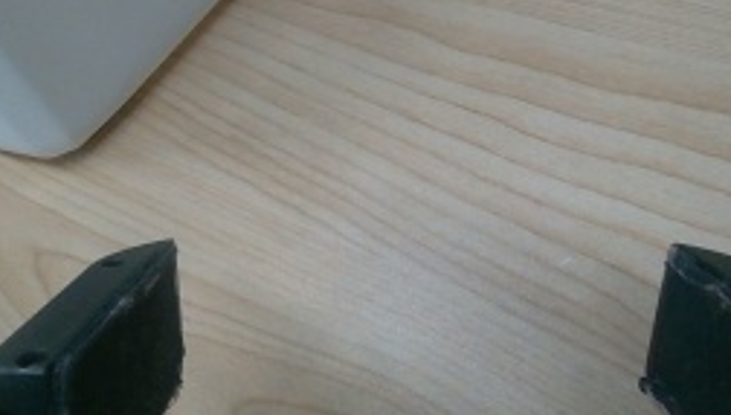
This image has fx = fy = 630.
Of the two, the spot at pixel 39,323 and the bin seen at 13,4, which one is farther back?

the bin seen at 13,4

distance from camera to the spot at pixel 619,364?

4.5 inches

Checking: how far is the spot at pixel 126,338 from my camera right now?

3.1 inches

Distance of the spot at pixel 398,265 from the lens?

5.4 inches

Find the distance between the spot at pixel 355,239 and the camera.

5.6 inches

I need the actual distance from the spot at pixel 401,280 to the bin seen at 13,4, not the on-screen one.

4.3 inches

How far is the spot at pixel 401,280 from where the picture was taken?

5.3 inches

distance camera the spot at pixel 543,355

4.6 inches

